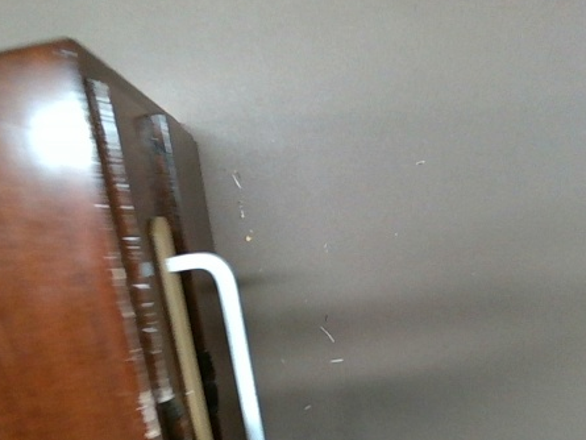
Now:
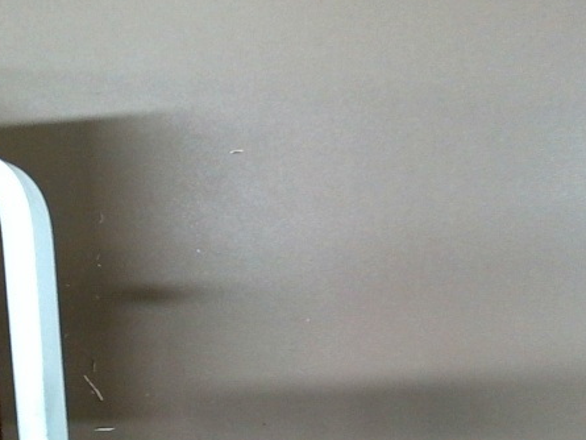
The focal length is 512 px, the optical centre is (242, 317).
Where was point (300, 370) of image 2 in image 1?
[469, 306]
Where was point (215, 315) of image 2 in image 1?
[409, 275]
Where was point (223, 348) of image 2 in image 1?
[415, 296]
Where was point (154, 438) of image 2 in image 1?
[370, 360]
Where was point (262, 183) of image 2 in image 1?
[439, 181]
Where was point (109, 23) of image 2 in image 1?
[325, 76]
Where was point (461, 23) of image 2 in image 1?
[580, 52]
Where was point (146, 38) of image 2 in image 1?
[352, 85]
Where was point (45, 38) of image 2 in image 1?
[278, 92]
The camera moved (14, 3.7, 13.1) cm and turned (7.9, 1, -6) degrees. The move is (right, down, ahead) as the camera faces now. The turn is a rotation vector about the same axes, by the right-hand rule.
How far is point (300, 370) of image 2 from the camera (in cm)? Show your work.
Match in image 1: (469, 306)
Lens distortion: small
With the camera's turn undone = (469, 306) rotated by (-7.9, -1, 6) degrees = (457, 400)
Disparity in x = 457 - 300 = 157 px
Pixels from centre = 457 - 242 = 215 px
Depth = (focal length × move right - pixels from centre × move ahead) / disparity = (512 × 14 - 215 × 13.1) / 157 = (7168 - 2816.5) / 157 = 4351.5 / 157 = 27.7 cm
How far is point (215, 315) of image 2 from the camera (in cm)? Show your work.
Match in image 1: (409, 275)
Lens distortion: small
With the camera's turn undone = (409, 275) rotated by (-7.9, -1, 6) degrees = (399, 363)
Disparity in x = 399 - 215 = 184 px
Pixels from centre = 399 - 242 = 157 px
Depth = (focal length × move right - pixels from centre × move ahead) / disparity = (512 × 14 - 157 × 13.1) / 184 = (7168 - 2056.7) / 184 = 5111.3 / 184 = 27.8 cm
